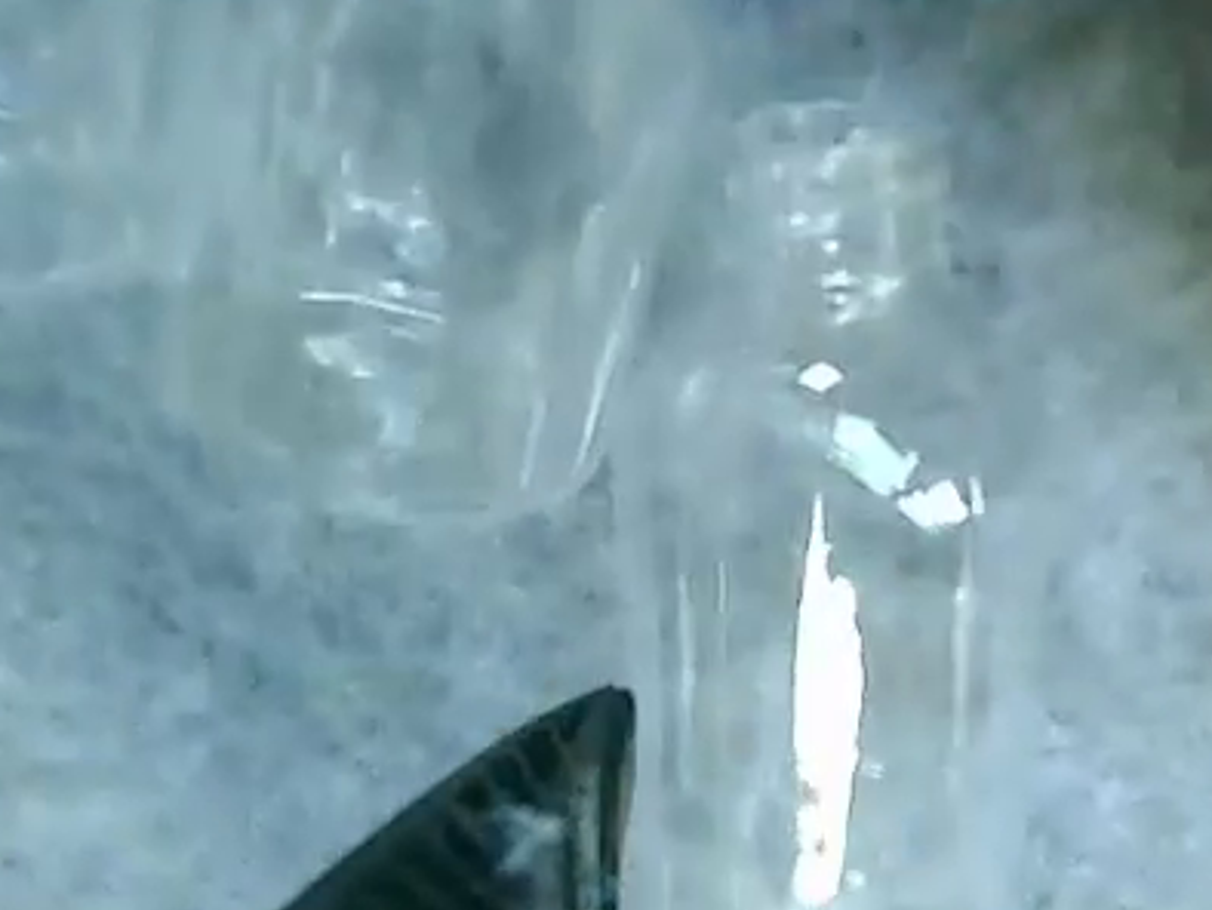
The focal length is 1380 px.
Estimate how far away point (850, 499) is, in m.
0.157
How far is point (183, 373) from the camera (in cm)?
15.5
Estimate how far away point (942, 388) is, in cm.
15.0
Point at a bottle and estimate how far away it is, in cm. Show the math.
Location: (801, 490)
Edges: (638, 656), (989, 648)
Size in pixels = √((989 − 638)² + (656 − 648)²) = 351 px
True size ≈ 4.2 cm
Depth = focal length × true size / size in pixels = 1380 × 4.2 / 351 = 16.5 cm
